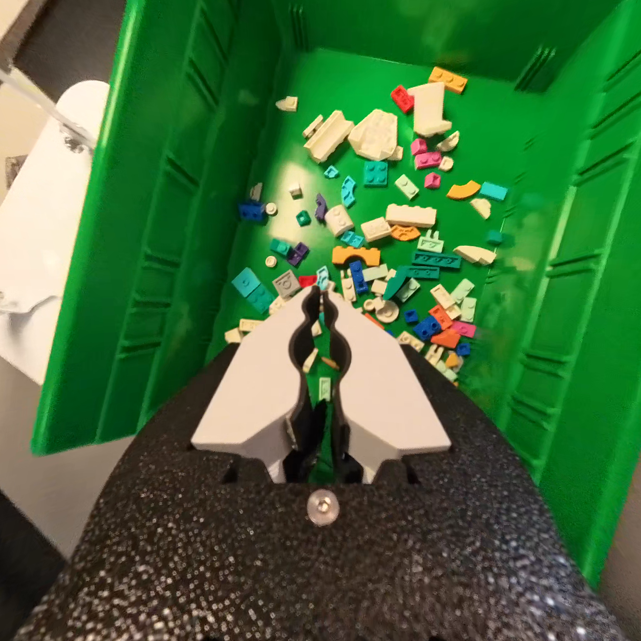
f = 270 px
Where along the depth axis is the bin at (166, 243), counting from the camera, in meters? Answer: 0.141 m
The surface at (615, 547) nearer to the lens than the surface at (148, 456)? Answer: no
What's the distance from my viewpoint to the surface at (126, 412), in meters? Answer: 0.145 m
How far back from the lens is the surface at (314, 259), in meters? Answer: 0.196 m
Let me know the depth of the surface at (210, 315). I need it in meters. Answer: 0.196 m
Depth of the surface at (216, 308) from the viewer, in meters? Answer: 0.202 m
